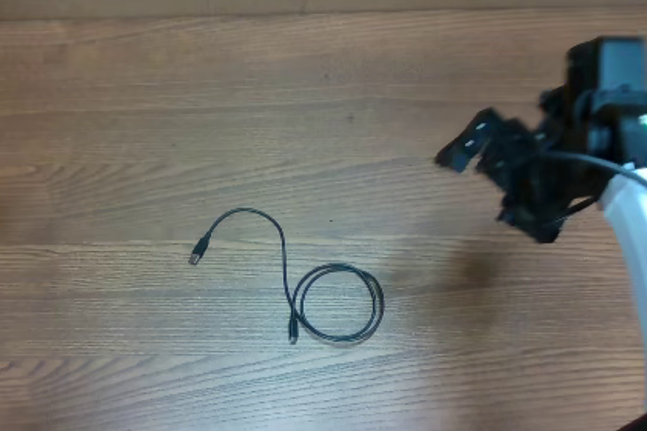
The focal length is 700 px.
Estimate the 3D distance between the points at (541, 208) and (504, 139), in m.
0.08
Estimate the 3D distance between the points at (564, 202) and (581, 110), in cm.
12.6
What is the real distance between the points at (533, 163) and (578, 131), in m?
0.10
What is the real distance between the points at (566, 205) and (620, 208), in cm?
19.0
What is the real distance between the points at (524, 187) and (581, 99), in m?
0.10
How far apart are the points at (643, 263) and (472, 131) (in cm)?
24.4
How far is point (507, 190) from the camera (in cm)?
67.4
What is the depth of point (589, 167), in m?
0.54
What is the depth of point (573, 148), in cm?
55.1
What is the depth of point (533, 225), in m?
0.70
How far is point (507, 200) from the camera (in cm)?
69.5
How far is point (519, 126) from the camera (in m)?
0.68
